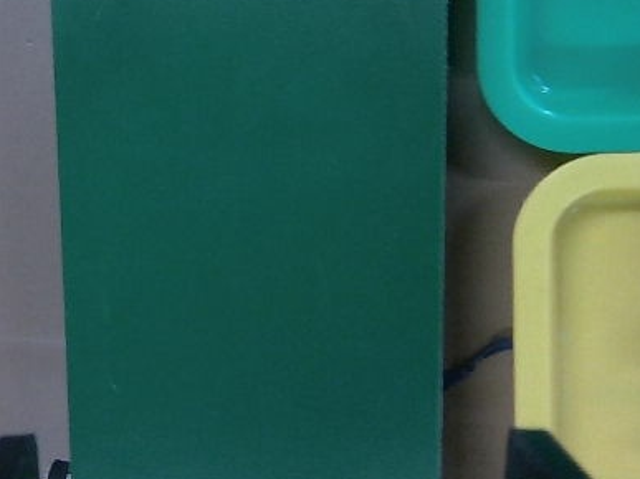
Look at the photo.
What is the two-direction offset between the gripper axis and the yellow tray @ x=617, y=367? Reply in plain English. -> To line the gripper up with the yellow tray @ x=617, y=367 in its own frame, it should move 165 millimetres right and 43 millimetres down.
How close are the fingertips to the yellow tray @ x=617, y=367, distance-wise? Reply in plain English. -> The gap from the gripper tips to the yellow tray is around 241 millimetres.
